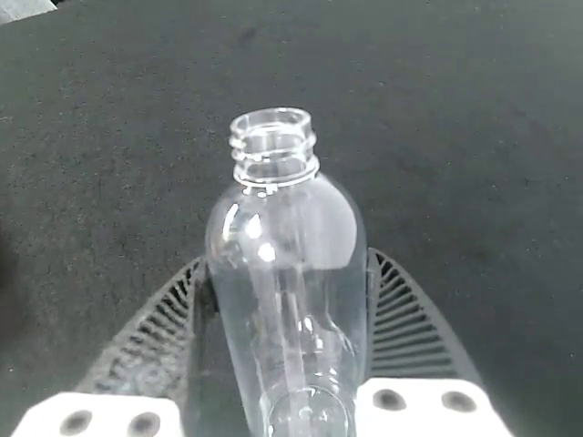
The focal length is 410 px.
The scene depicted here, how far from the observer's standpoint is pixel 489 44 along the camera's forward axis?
31.4 cm

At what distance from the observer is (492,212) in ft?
0.833

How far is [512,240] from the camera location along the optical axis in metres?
0.246

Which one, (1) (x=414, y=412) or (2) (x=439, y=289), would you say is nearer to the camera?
(1) (x=414, y=412)

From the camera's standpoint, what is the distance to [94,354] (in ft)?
0.773

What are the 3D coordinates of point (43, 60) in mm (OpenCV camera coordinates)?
(-202, -127, 345)

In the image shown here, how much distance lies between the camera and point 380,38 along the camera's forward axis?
1.069ft

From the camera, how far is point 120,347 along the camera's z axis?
0.305 feet

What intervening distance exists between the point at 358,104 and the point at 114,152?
0.178 metres

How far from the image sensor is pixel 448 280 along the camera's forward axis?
9.38 inches

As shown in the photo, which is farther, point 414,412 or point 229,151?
point 229,151

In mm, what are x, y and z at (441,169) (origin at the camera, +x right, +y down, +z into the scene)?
(101, -28, 270)

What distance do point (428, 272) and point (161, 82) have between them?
9.46 inches

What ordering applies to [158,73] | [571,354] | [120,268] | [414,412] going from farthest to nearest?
[158,73]
[120,268]
[571,354]
[414,412]

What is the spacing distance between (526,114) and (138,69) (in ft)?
0.948

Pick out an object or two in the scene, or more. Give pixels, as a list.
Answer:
- clear bottle (283,274)

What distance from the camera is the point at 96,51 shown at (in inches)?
13.58

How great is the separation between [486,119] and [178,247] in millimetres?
223
